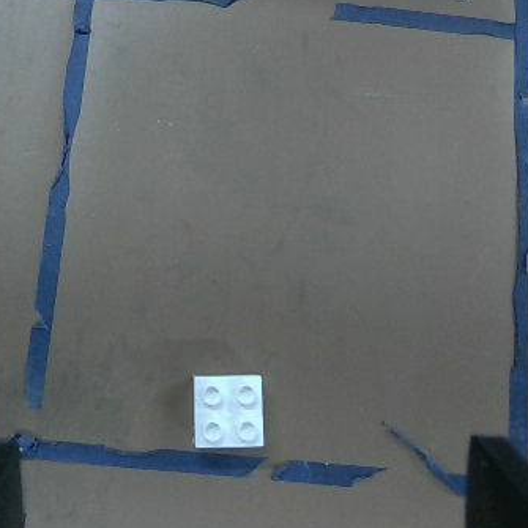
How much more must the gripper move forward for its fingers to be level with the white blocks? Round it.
About 17 cm.

